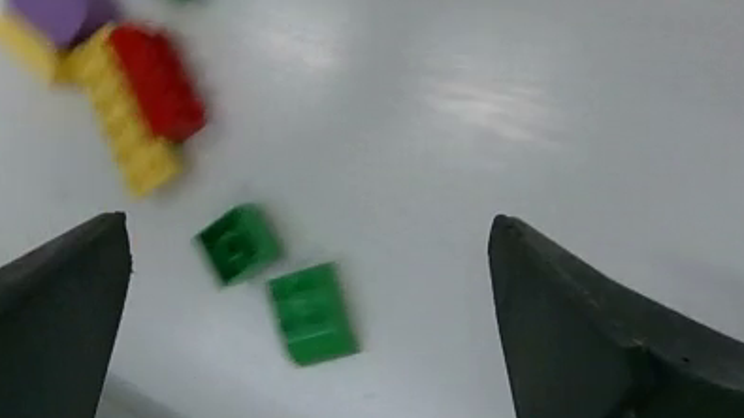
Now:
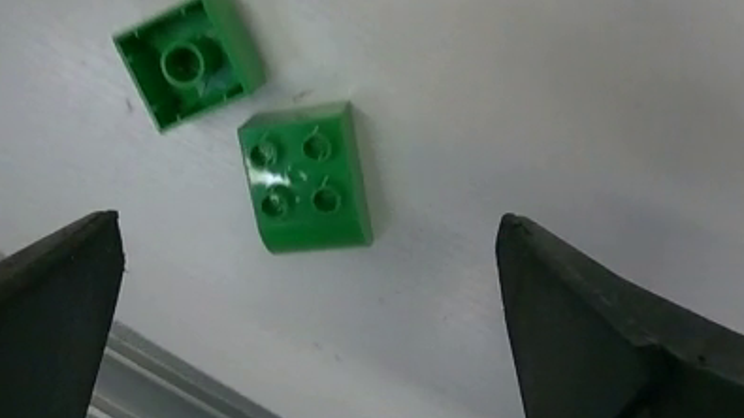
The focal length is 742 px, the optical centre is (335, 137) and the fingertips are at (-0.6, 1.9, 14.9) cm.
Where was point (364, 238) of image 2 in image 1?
[353, 347]
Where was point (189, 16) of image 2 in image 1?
[231, 218]
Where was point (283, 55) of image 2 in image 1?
[291, 240]
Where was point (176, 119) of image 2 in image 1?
[229, 280]
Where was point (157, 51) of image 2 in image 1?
[215, 241]
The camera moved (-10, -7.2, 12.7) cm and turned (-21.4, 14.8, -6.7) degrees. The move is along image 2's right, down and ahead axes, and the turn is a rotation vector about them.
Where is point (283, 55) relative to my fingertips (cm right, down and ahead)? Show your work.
In image 1: (291, 240)
Lens distortion: small
Without the rotation = (291, 240) rotated by (21.4, -14.8, 6.7) degrees = (90, -63)
Disparity in x = 90 - 283 = -193 px
Pixels from centre = 90 - 335 = -245 px
Depth = (focal length × move right - pixels from centre × move ahead) / disparity = (742 × (-10) - (-245) × 12.7) / (-193) = (-7420 - (-3111.5)) / (-193) = -4308.5 / (-193) = 22.3 cm
Right of the camera = (x - centre x) × depth / focal length = (283 - 335) × 22.3 / 742 = -1.6 cm
Down from the camera = (y - centre y) × depth / focal length = (55 - 137) × 22.3 / 742 = -2.5 cm
From the fingertips = (right, down, depth) - fingertips = (-1.6, -2.5, 22.3) - (-0.6, 1.9, 14.9) = (-1.0, -4.4, 7.4) cm
Would closing now pinch that exact spot? no
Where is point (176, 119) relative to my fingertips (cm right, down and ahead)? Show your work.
In image 1: (229, 280)
Lens distortion: small
Without the rotation = (229, 280) rotated by (21.4, -14.8, 6.7) degrees = (18, -28)
Disparity in x = 18 - 176 = -158 px
Pixels from centre = 18 - 335 = -317 px
Depth = (focal length × move right - pixels from centre × move ahead) / disparity = (742 × (-10) - (-317) × 12.7) / (-158) = (-7420 - (-4025.9)) / (-158) = -3394.1 / (-158) = 21.5 cm
Right of the camera = (x - centre x) × depth / focal length = (176 - 335) × 21.5 / 742 = -4.6 cm
Down from the camera = (y - centre y) × depth / focal length = (119 - 137) × 21.5 / 742 = -0.5 cm
From the fingertips = (right, down, depth) - fingertips = (-4.6, -0.5, 21.5) - (-0.6, 1.9, 14.9) = (-4.0, -2.4, 6.6) cm
Would closing now pinch that exact spot? no
